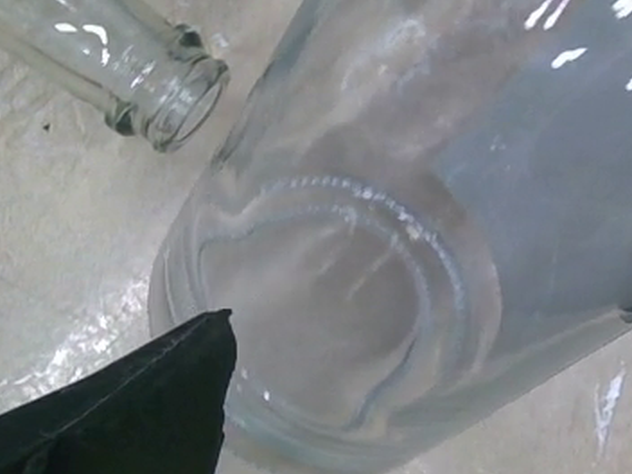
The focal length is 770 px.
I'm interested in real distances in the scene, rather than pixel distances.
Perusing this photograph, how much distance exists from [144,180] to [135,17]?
0.07 metres

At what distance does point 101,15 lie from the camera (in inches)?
7.81

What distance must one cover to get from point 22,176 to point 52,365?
5.9cm

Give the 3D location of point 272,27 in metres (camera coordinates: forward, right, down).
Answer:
(0.252, -0.013, -0.067)

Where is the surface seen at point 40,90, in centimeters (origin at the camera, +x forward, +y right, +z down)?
(25.7, -8.2, -4.5)

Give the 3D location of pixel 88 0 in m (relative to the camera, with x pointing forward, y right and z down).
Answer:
(0.199, -0.053, -0.057)

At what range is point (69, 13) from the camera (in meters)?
0.20

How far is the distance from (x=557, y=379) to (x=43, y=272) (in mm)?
166

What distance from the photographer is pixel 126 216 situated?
0.843 feet

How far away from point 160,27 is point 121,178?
0.222ft

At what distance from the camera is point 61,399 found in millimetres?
111

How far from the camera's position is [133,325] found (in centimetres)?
25.8

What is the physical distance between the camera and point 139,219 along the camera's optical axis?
0.26 meters

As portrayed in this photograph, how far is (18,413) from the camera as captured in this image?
10.6 centimetres

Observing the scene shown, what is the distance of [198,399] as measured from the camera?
13.6 centimetres

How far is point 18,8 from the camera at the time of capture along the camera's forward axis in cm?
20.1
